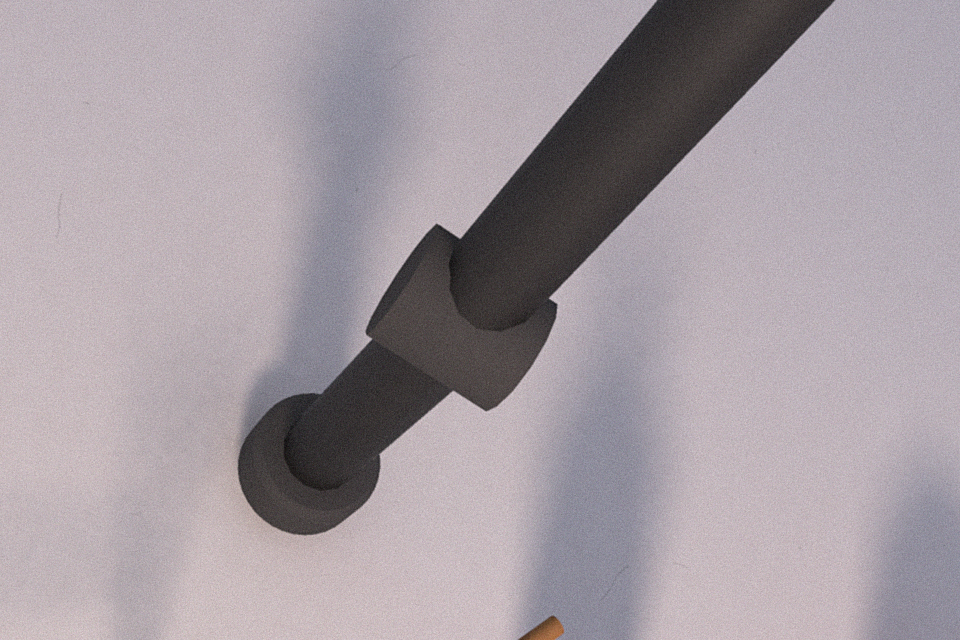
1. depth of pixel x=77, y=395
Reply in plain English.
As far as I can tell, pixel x=77, y=395 is 565 mm from the camera.
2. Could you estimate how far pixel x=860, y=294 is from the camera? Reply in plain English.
Pixel x=860, y=294 sits 906 mm from the camera.
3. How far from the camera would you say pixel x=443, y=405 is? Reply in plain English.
Relative to the camera, pixel x=443, y=405 sits at a depth of 667 mm.
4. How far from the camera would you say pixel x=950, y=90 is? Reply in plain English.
The depth of pixel x=950, y=90 is 1122 mm.
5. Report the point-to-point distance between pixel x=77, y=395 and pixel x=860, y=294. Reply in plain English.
The distance separating pixel x=77, y=395 and pixel x=860, y=294 is roughly 624 mm.
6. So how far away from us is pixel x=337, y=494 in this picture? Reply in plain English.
The camera is separated from pixel x=337, y=494 by 570 mm.
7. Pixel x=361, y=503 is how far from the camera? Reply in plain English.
The range from the camera to pixel x=361, y=503 is 577 mm.
